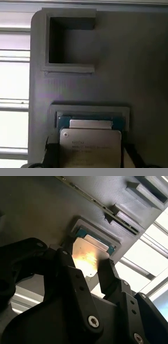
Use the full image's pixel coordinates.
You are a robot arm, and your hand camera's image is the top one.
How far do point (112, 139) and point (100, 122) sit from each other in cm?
1.4

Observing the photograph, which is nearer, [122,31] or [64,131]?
[64,131]

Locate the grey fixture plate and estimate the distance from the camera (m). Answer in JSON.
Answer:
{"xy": [159, 132], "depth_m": 0.180}

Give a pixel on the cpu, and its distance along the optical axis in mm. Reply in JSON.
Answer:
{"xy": [89, 156], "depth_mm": 156}

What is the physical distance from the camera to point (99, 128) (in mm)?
160

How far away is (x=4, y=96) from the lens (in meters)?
0.181

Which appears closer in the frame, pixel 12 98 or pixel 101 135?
pixel 101 135

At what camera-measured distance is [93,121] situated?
162 mm

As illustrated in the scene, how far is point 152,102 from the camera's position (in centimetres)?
17.9

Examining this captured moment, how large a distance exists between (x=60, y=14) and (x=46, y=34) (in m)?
0.015

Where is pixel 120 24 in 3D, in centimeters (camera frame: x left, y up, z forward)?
(-2.7, 4.5, 17.6)

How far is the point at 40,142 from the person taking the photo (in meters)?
0.176

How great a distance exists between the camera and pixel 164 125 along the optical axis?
7.08 inches

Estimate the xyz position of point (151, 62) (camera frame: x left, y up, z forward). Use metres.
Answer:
(-0.051, 0.017, 0.177)

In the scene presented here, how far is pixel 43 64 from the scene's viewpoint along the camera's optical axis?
0.448ft

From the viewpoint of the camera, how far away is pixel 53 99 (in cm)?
17.5

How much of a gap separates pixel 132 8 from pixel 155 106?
0.258ft

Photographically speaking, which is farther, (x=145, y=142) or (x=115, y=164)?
(x=145, y=142)

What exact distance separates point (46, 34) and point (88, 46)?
47 millimetres
